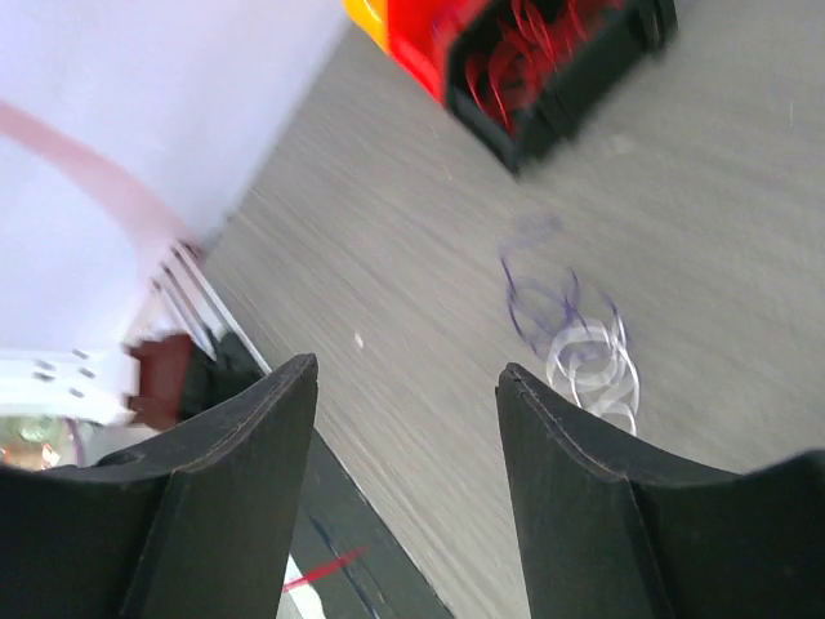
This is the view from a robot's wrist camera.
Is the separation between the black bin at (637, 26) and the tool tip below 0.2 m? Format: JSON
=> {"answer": false}
